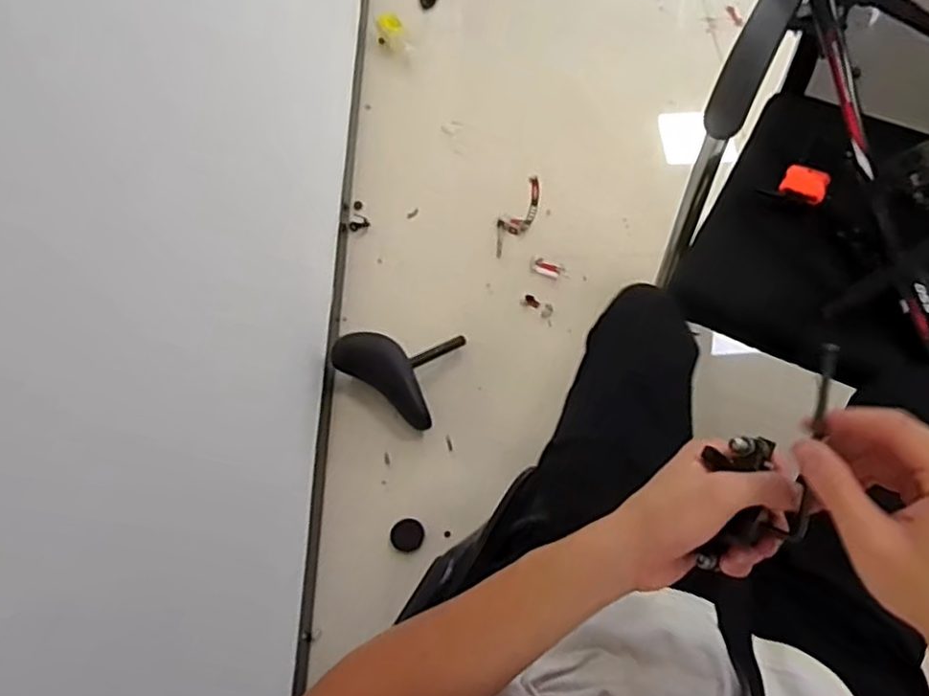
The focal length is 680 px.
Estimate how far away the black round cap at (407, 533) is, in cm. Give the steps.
Endpoints: (389, 535), (425, 535)
Actual size ≈ 6.2 cm
Size in pixels = 425 − 389 = 36 px
Distance from the camera = focal length × actual size / size in pixels = 680 × 6.2 / 36 = 117.1 cm
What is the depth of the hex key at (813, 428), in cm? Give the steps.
Endpoints: (835, 344), (795, 541)
Actual size ≈ 11.1 cm
Size in pixels = √((835 − 795)² + (541 − 344)²) = 201 px
Distance from the camera = focal length × actual size / size in pixels = 680 × 11.1 / 201 = 37.6 cm
